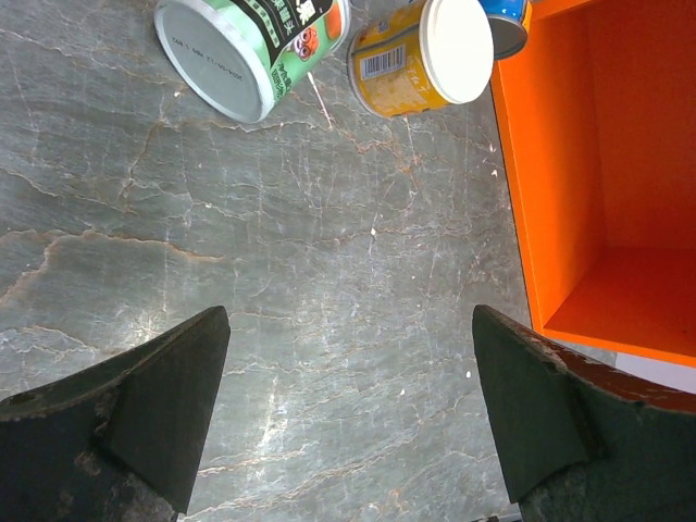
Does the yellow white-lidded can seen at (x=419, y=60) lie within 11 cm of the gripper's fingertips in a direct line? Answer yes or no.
no
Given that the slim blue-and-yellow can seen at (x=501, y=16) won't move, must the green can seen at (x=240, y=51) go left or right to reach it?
right
